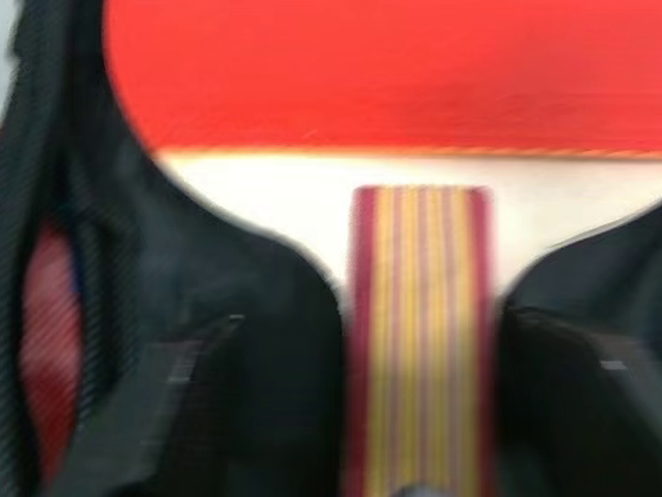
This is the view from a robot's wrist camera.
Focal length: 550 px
Less than 0.086 m between the lens and the point at <391, 128>?
no
What's the depth of the point at <54, 40> in this frame (m)?
0.126
Find the depth of the point at <166, 298>. (in m)
0.113
Find the distance between the point at <53, 381> and the camera. (in m)
0.107
depth of the point at <536, 103>
(in m)
0.125
What is the depth value of the point at <403, 429> (m)?
0.095
how far away is the point at <420, 458> from the camera in this shot
(in m)
0.093
